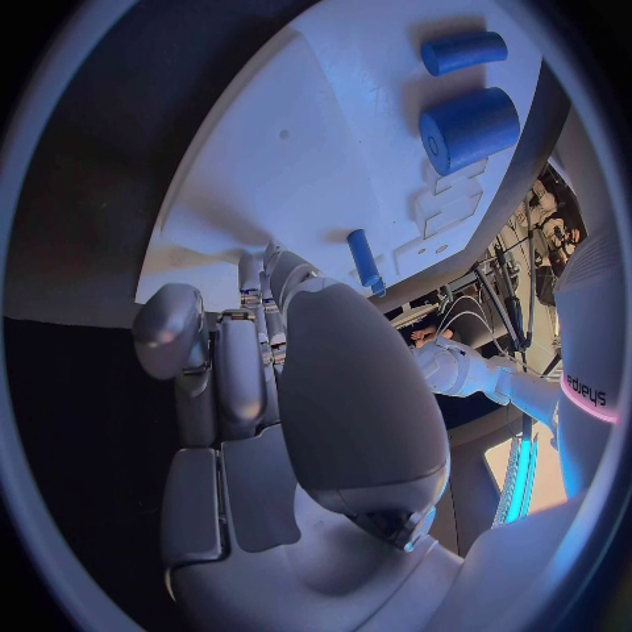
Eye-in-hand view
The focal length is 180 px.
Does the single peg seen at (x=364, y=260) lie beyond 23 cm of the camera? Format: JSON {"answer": false}
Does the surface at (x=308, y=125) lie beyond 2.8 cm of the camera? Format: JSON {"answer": true}
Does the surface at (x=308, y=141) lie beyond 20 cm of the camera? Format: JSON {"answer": false}
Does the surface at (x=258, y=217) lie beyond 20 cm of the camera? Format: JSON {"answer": false}
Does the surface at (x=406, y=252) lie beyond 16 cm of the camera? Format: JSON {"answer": true}
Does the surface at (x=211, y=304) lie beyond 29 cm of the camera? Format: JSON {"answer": false}
